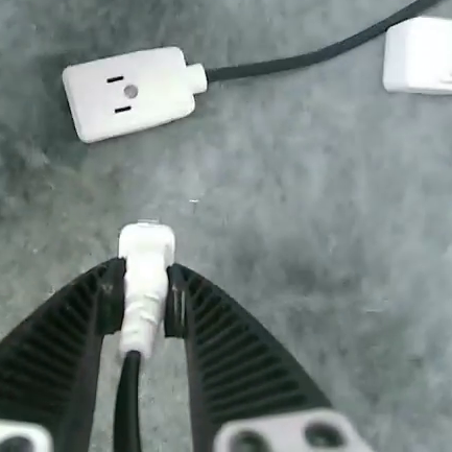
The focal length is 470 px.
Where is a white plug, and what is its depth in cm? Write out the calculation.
Pixel: (137, 91)
Endpoints: (70, 106), (205, 74)
Apparent size = √((205 − 70)² + (106 − 74)²) = 139 px
Actual size ≈ 5.7 cm
Distance = focal length × actual size / apparent size = 470 × 5.7 / 139 = 19.3 cm
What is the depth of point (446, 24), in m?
0.20
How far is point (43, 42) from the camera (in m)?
0.20
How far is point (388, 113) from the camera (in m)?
0.23
